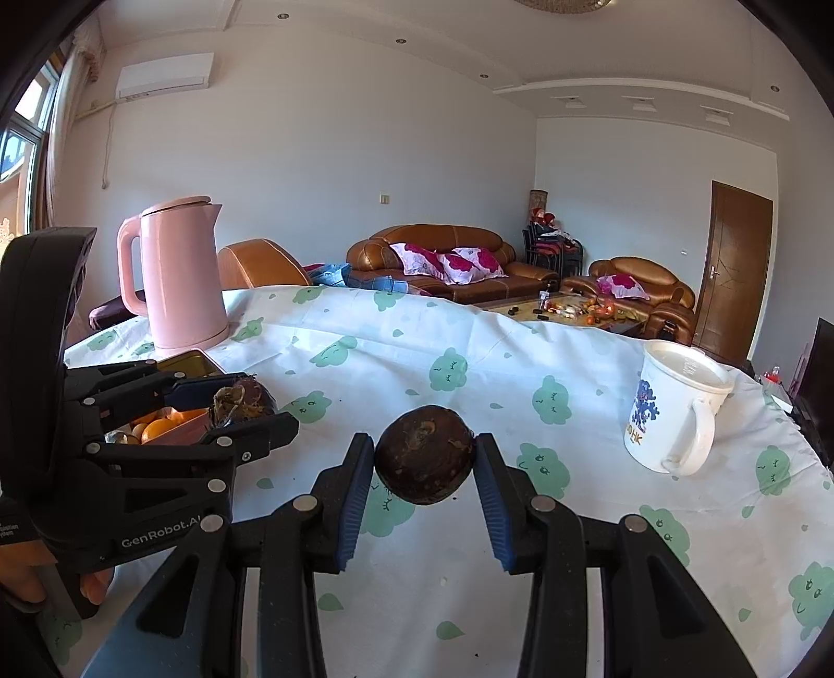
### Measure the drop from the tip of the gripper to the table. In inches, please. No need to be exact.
~3 inches

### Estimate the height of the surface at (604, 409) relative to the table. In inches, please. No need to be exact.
~0 inches

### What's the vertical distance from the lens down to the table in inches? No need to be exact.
~7 inches

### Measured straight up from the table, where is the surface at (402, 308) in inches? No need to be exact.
~2 inches

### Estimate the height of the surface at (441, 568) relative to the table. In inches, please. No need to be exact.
~0 inches

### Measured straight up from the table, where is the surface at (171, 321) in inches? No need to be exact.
~2 inches

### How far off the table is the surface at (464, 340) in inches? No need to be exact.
~1 inch

